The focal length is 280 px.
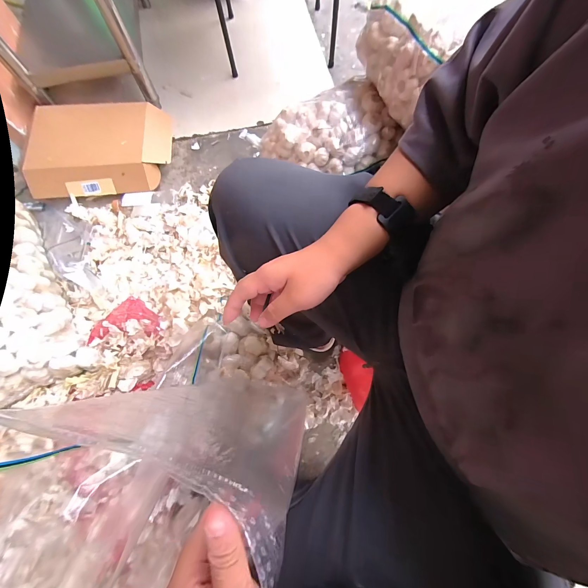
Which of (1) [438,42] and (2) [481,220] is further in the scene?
(1) [438,42]

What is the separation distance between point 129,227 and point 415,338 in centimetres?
90.9

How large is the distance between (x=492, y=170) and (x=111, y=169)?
1015 millimetres

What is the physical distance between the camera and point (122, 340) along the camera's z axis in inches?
27.84

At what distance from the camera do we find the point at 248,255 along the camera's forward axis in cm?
39.1

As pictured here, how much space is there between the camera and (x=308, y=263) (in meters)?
0.286

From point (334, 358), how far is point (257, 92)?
1.107 m

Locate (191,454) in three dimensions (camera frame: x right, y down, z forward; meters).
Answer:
(-0.190, 0.296, 0.518)

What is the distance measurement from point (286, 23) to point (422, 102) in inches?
56.06

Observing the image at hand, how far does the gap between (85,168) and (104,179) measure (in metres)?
0.055

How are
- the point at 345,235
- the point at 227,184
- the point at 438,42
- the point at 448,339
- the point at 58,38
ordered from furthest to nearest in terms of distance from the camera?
1. the point at 58,38
2. the point at 438,42
3. the point at 227,184
4. the point at 345,235
5. the point at 448,339

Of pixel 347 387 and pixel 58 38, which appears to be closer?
pixel 347 387

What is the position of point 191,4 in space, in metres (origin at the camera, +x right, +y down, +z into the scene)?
(-0.464, -1.308, 1.266)

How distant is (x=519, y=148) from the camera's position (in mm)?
171

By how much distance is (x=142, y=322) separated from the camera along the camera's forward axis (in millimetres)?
717

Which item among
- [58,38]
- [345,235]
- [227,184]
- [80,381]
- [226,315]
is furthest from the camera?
[58,38]

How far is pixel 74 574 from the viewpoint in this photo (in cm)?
54.1

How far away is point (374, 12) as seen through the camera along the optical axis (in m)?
0.639

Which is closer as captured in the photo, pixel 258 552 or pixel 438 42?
pixel 258 552

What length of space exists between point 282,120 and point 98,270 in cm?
68.1

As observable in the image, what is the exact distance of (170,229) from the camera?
2.903ft

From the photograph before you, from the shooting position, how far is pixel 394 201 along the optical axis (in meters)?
0.288

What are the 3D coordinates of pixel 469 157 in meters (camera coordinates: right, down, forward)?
(0.172, -0.133, 0.274)
